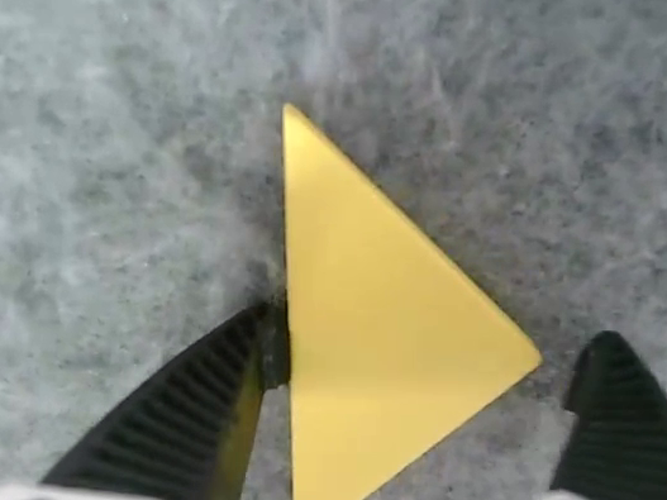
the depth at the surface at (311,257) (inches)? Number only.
4.2
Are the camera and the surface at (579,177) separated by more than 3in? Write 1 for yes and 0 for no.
1
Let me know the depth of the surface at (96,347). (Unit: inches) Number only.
4.7
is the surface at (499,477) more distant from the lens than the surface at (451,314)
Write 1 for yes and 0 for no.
1
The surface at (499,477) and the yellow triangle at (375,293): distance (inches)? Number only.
2.3
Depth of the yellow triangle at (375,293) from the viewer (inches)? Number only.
4.3
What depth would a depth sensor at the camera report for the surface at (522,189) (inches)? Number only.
4.2
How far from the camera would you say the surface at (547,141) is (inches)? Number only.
4.1
